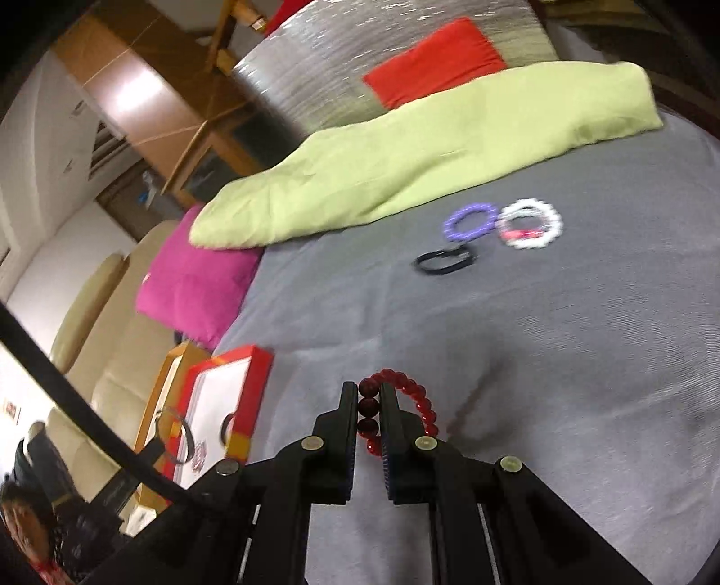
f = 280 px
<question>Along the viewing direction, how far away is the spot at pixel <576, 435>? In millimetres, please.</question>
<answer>That's 111 mm.</answer>
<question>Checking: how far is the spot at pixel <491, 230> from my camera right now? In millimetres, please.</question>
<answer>Maybe 246 mm.</answer>
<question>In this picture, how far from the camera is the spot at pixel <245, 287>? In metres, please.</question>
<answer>About 0.548 m from the camera.</answer>
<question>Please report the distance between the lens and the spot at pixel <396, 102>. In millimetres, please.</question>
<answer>Roughly 650 mm from the viewpoint.</answer>
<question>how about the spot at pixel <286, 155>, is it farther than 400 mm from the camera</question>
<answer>Yes.</answer>
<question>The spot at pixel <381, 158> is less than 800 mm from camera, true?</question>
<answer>Yes.</answer>
